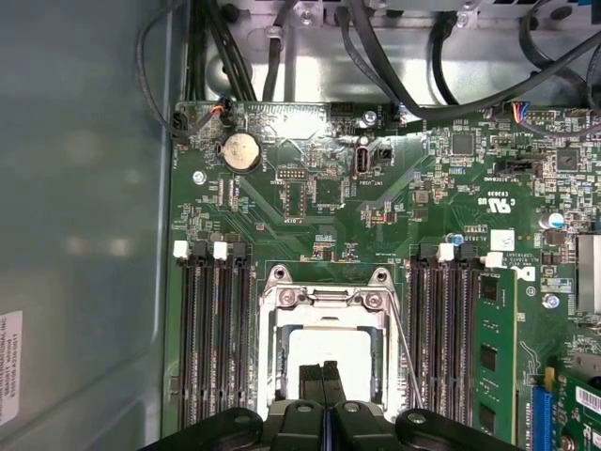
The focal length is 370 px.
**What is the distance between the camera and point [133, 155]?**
171 millimetres.

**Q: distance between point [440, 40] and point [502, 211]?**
106 millimetres.

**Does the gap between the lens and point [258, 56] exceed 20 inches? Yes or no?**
No.

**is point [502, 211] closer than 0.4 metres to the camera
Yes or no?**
Yes.

